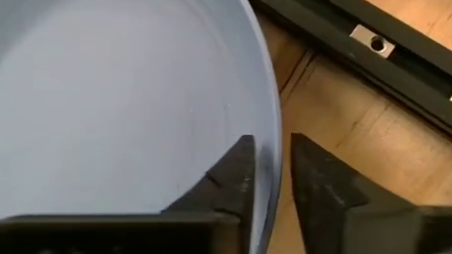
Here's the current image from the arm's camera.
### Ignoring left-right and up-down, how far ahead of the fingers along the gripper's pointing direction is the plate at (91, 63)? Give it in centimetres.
roughly 5.4 cm

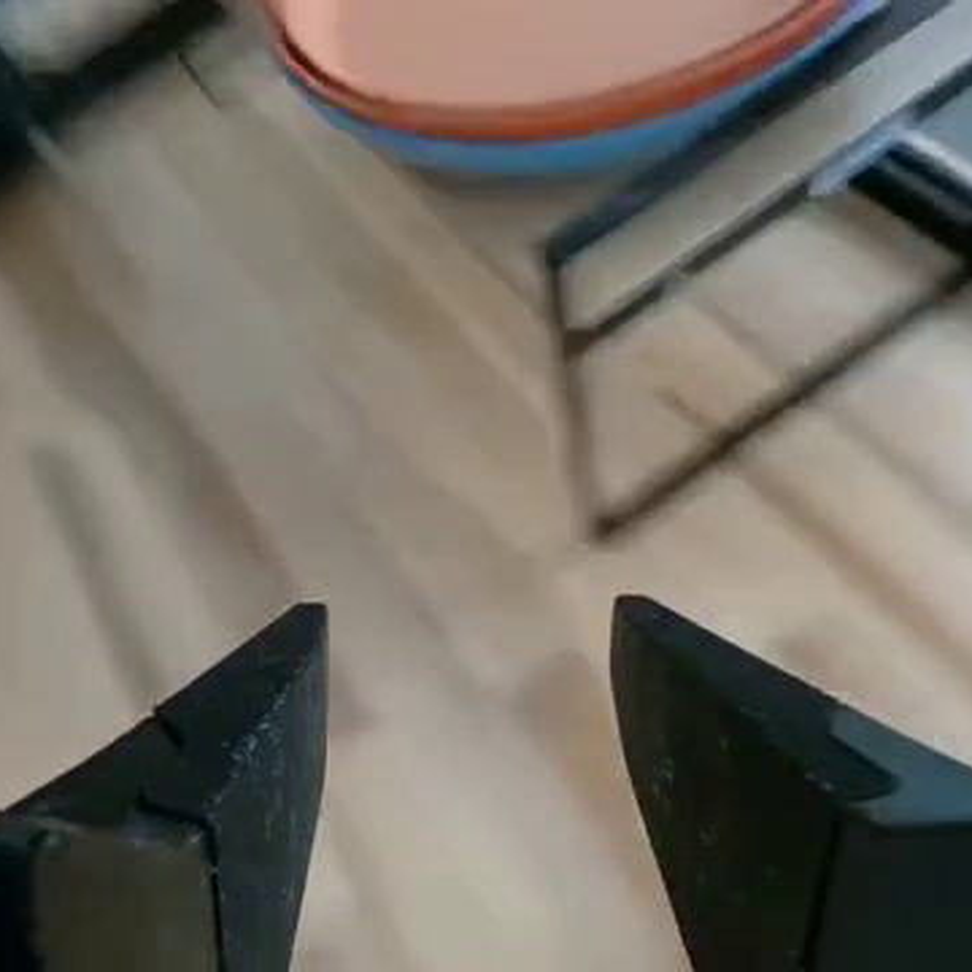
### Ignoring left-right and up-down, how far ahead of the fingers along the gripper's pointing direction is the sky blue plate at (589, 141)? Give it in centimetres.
roughly 14.5 cm

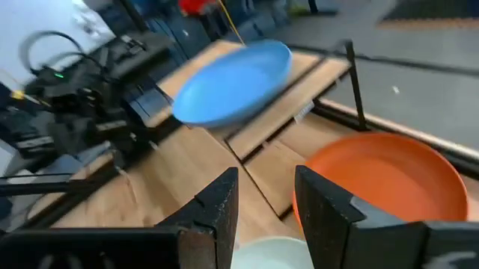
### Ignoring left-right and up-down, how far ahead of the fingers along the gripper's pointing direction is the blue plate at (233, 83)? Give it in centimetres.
roughly 29.1 cm

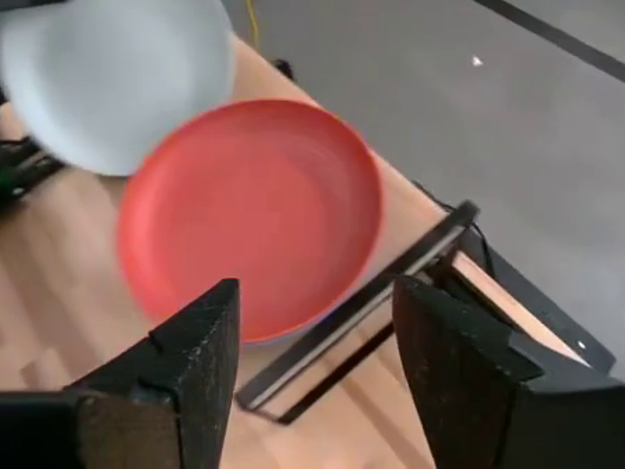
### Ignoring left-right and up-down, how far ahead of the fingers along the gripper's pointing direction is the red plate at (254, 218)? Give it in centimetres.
roughly 22.5 cm

